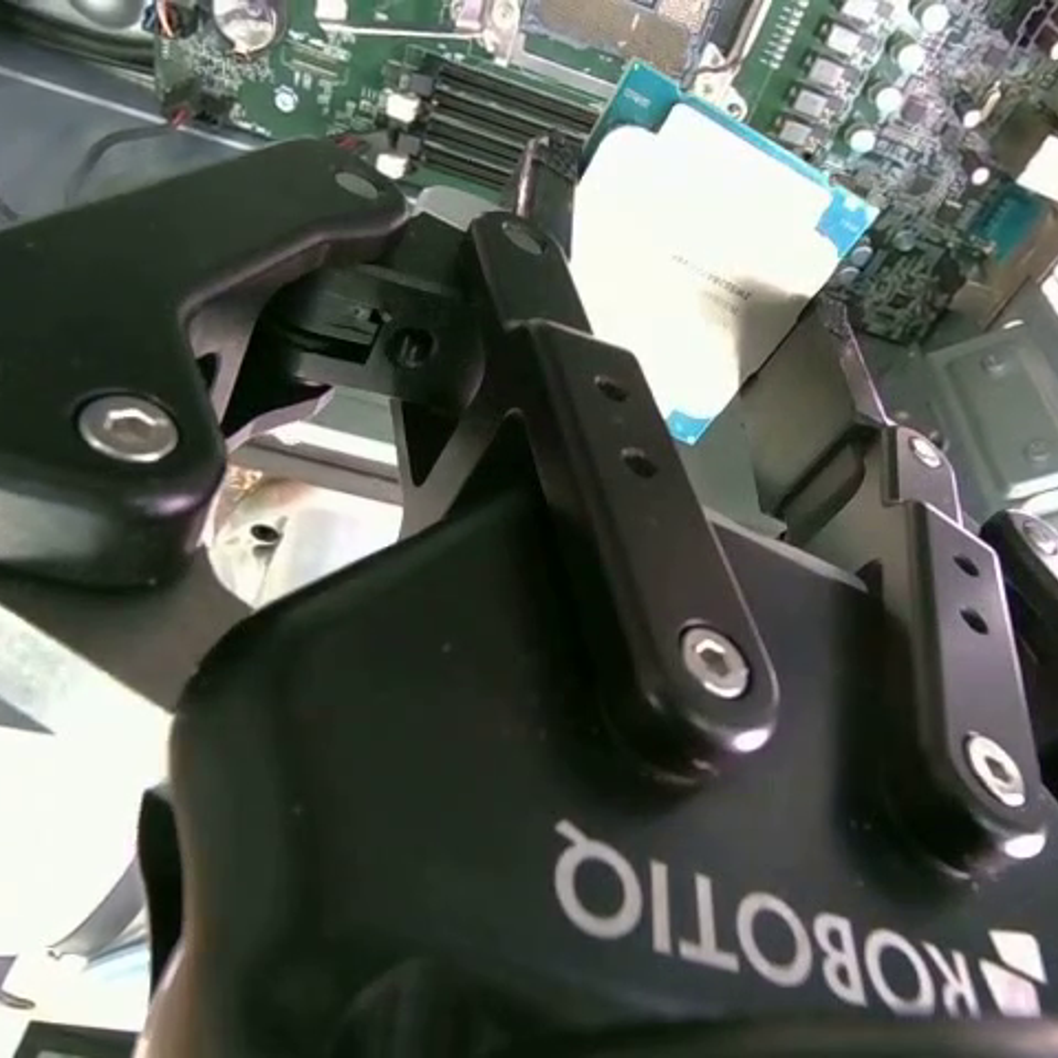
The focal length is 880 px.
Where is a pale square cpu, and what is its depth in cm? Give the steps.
Location: (726, 232)
Edges: (577, 186), (786, 330)
Size in the image = √((786 - 577)² + (330 - 186)²) = 254 px
Real size ≈ 4.0 cm
Depth = focal length × real size / size in the image = 880 × 4.0 / 254 = 13.9 cm
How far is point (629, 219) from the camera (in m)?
0.13
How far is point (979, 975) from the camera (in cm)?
6.1
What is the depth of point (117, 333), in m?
0.07
